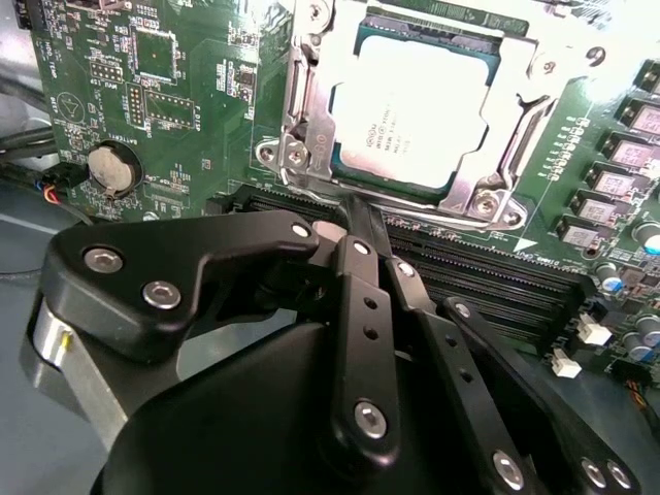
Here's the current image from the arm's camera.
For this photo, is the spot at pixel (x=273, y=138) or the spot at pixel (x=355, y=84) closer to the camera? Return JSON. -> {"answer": "spot at pixel (x=355, y=84)"}
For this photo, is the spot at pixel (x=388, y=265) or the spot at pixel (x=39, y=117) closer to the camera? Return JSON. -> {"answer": "spot at pixel (x=388, y=265)"}
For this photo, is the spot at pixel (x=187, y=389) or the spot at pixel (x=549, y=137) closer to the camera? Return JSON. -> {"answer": "spot at pixel (x=187, y=389)"}
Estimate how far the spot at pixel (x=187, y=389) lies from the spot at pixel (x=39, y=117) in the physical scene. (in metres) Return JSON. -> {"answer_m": 0.190}
